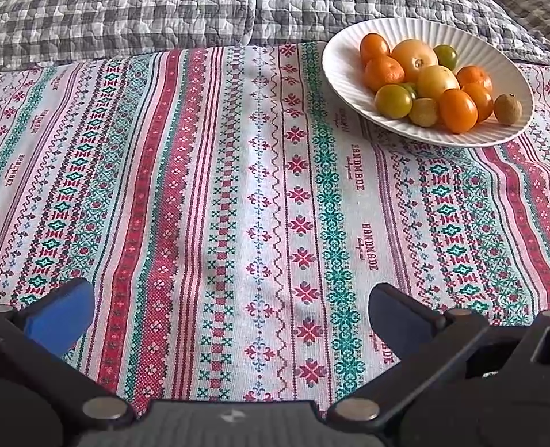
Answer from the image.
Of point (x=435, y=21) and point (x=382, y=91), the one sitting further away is point (x=435, y=21).
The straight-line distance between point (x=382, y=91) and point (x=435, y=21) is 18.1 centimeters.
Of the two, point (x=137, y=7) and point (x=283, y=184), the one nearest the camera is point (x=283, y=184).
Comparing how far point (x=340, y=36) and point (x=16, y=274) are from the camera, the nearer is point (x=16, y=274).
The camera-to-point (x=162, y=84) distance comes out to 41.5 centimeters.
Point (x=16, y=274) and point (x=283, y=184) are 22.0 centimeters apart.
